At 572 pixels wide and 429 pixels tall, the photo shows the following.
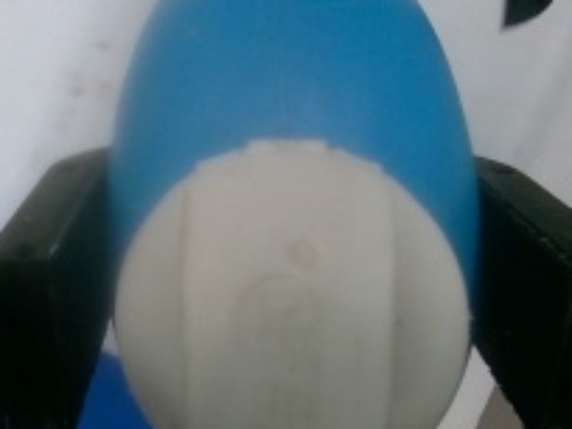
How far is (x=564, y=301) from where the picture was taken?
7.9 cm

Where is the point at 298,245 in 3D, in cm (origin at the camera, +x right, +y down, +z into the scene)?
(0.1, 0.3, 6.3)

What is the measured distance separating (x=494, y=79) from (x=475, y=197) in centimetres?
28.4

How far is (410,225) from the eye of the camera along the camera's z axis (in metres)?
0.073

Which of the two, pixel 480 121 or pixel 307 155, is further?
pixel 480 121

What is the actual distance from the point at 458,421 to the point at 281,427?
350 mm

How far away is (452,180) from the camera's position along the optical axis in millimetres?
90

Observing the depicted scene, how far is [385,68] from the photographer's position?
0.086 metres

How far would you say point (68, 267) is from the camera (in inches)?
3.10

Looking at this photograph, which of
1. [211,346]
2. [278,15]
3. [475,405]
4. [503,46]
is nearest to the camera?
[211,346]

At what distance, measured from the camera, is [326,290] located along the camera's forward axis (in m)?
0.062

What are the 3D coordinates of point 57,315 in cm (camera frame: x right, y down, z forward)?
(-2.9, 1.3, 7.6)

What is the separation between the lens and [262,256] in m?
0.062

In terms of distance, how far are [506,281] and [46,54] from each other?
1.104ft

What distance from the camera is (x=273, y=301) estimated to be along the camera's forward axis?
6.1 cm

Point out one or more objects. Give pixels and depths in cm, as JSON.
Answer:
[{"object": "white cap", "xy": [295, 301], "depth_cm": 6.1}]

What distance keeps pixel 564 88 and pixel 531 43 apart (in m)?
0.032

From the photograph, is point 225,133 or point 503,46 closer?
point 225,133
